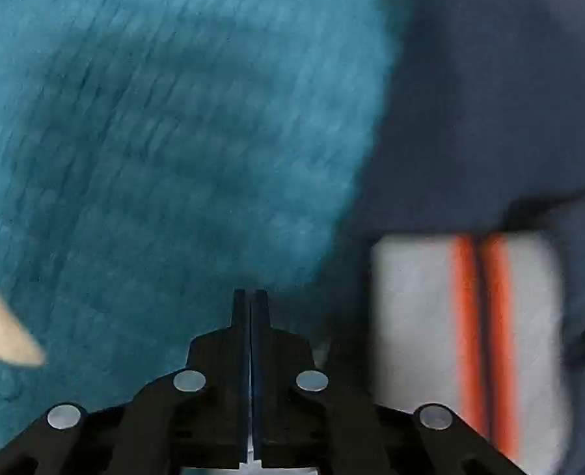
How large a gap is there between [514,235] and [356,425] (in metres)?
0.074

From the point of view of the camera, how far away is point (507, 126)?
0.105 meters

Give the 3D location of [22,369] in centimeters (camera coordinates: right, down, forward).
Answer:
(-9.8, 5.2, 11.7)

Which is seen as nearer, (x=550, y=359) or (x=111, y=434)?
(x=111, y=434)

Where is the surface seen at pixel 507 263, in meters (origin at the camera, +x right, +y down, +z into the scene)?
(0.063, 0.009, 0.104)

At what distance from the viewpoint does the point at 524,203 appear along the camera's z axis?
10.5 centimetres

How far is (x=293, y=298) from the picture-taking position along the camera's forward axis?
0.120 metres

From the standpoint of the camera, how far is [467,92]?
108 mm

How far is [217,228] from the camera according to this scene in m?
0.116

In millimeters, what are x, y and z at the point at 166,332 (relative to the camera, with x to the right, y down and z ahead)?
(-39, 30, 118)

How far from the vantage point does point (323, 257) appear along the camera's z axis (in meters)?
0.118

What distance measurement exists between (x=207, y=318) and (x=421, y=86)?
97 millimetres

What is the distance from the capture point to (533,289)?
0.102 m

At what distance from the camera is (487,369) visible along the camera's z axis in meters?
0.099

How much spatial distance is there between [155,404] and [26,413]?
0.098 m

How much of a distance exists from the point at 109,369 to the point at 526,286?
13.4cm

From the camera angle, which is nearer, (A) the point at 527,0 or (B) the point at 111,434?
(B) the point at 111,434

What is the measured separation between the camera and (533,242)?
104 millimetres

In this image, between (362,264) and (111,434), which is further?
(362,264)
